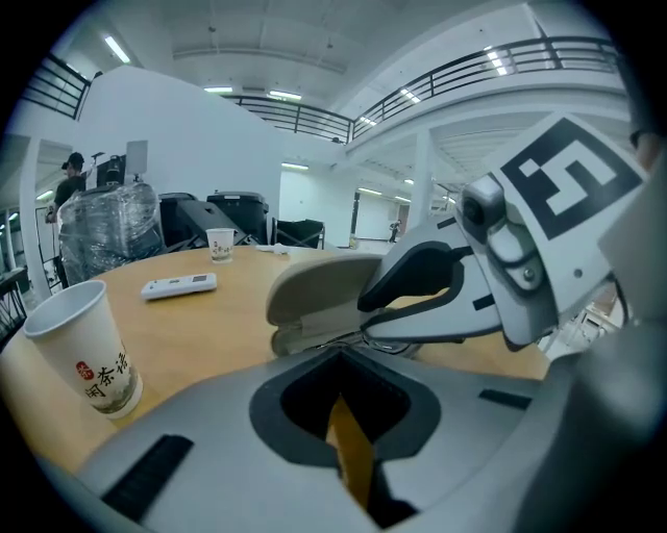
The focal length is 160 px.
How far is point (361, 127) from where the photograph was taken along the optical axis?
3.165 meters

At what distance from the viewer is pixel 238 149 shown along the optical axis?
60.14 inches

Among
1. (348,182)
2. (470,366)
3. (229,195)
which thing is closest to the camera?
(470,366)

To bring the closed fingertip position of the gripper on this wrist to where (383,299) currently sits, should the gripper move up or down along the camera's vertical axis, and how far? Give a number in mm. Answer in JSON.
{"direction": "up", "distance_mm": 25}

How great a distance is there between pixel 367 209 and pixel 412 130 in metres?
3.227

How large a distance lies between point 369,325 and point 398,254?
0.212ft

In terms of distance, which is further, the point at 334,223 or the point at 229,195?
the point at 334,223

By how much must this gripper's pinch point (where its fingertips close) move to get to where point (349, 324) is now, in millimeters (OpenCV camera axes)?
(5, 4, 40)

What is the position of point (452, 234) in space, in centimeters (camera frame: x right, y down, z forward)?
(8.4, -2.3, 9.8)

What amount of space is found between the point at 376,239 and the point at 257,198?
4.617 m

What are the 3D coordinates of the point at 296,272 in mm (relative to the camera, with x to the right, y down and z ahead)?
(-33, 4, 127)

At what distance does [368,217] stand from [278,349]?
17.590 ft

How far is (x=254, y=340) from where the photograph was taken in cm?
15.1

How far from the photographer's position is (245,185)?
1720mm

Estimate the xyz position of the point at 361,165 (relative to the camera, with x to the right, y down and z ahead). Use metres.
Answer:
(0.629, -2.577, 3.548)

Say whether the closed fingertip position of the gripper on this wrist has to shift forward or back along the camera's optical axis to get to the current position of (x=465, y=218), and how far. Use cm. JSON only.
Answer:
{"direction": "back", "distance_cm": 2.7}

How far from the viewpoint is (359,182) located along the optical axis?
472.5 cm

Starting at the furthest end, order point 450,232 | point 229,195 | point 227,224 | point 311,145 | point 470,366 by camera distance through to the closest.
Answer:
point 311,145
point 229,195
point 227,224
point 470,366
point 450,232

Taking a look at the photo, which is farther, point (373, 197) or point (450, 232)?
point (373, 197)

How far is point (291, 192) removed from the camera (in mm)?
4100

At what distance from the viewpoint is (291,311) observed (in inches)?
5.62

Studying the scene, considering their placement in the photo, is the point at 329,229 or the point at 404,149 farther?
the point at 329,229

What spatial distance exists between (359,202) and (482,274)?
5.135m

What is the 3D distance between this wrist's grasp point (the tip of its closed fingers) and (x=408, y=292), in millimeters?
74

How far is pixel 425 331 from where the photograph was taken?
8.8 centimetres

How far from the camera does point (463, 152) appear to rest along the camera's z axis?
2.071 metres

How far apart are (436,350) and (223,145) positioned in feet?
8.426
